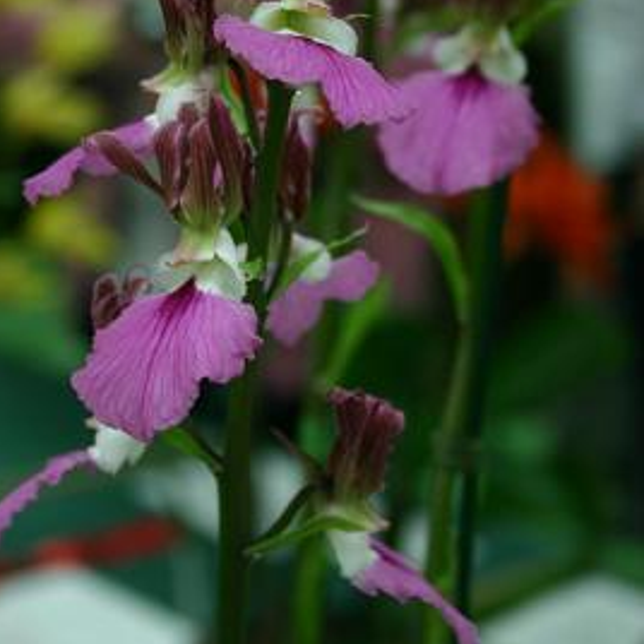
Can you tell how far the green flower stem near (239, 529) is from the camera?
48.1 cm
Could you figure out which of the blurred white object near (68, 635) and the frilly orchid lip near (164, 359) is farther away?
the blurred white object
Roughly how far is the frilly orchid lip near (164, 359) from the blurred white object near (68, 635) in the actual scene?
67.2 cm
